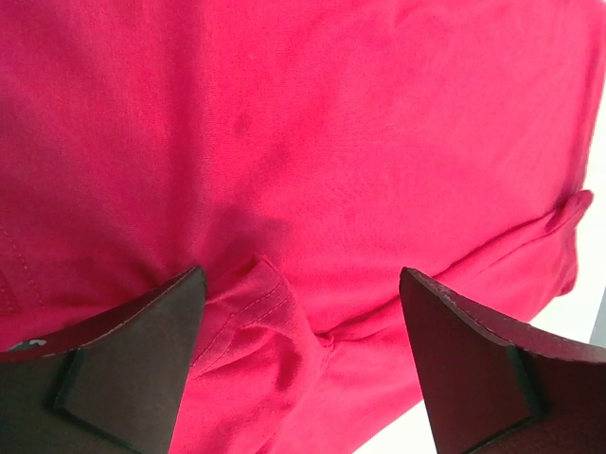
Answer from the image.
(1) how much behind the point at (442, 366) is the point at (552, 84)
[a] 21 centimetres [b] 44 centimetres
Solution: [a]
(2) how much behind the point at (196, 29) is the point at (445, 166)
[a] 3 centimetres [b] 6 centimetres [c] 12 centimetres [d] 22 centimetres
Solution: [c]
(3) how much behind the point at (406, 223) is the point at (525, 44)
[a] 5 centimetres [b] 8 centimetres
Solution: [a]
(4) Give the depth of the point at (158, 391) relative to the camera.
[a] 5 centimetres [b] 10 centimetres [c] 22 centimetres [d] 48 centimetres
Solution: [b]
